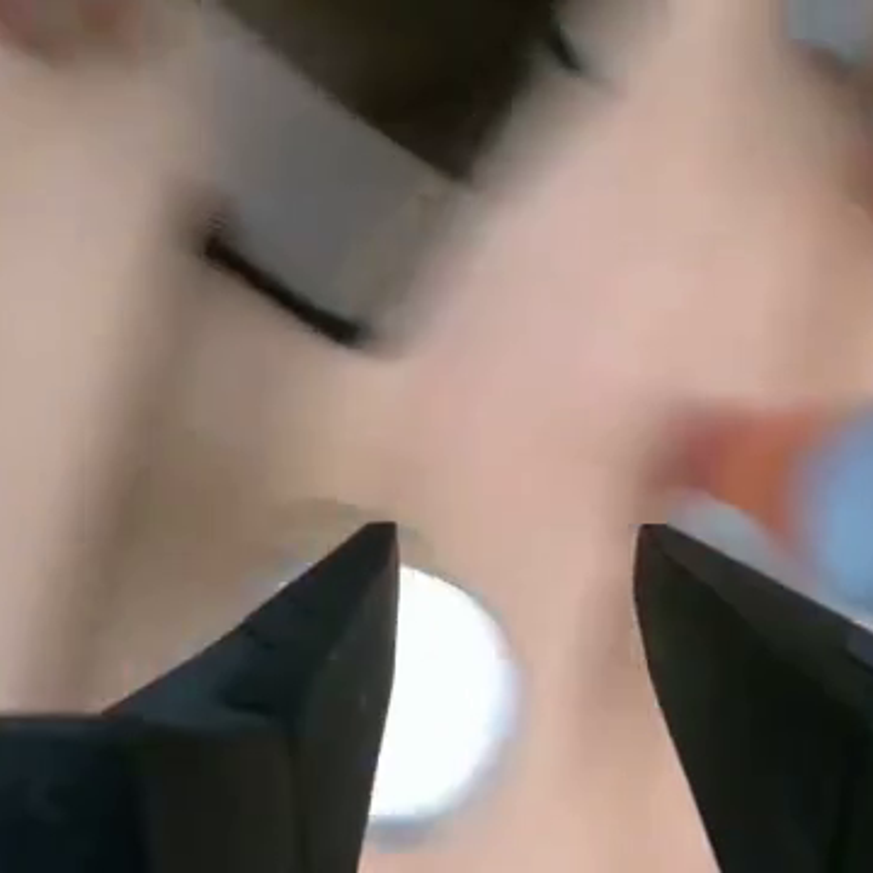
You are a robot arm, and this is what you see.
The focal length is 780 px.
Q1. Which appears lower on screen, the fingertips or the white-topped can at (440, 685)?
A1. the white-topped can at (440, 685)

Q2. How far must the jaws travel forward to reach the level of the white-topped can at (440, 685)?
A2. 13.9 centimeters

